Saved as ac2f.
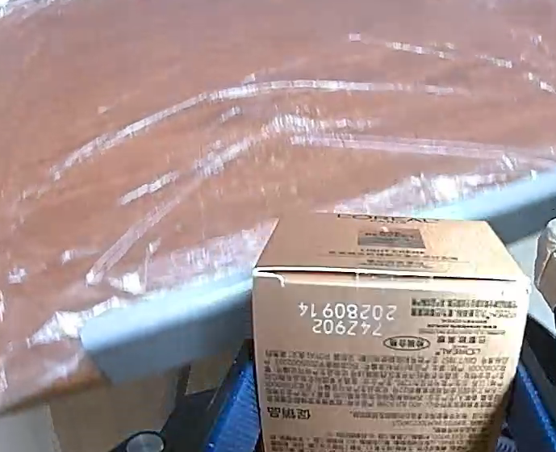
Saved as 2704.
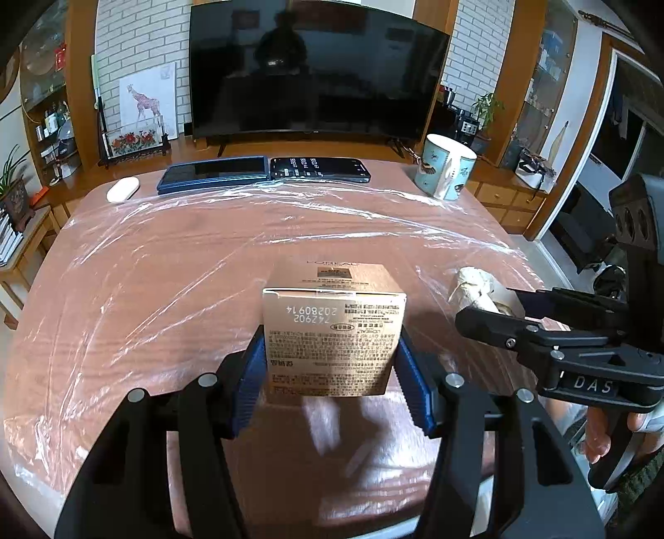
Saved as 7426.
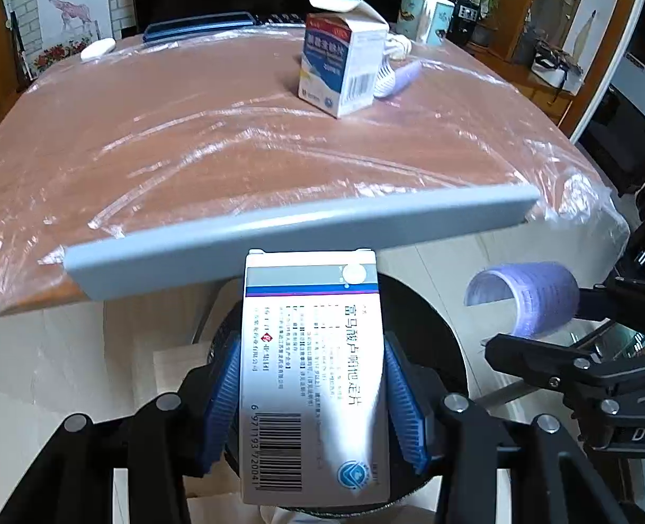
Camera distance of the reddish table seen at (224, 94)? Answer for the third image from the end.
Around 10.8in

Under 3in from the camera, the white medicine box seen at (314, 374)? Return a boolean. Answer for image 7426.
False

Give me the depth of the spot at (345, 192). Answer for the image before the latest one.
Around 12.9in

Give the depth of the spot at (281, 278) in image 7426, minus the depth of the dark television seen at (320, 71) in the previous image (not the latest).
-30.7in

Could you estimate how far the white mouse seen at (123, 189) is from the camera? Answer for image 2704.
Around 10.6in

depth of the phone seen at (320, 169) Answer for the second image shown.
Around 13.8in

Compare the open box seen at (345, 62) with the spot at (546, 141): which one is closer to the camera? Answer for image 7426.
The open box seen at (345, 62)

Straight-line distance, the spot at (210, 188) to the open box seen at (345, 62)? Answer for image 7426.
Around 5.0in

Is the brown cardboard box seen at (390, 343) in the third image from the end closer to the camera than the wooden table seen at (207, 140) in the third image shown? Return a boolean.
True

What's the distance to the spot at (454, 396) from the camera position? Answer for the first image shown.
Around 3.8in

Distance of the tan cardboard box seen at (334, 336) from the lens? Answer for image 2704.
Around 3.9in

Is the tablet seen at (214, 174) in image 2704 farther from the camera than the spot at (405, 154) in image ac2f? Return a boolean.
True

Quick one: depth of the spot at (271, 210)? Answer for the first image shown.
Around 8.6in

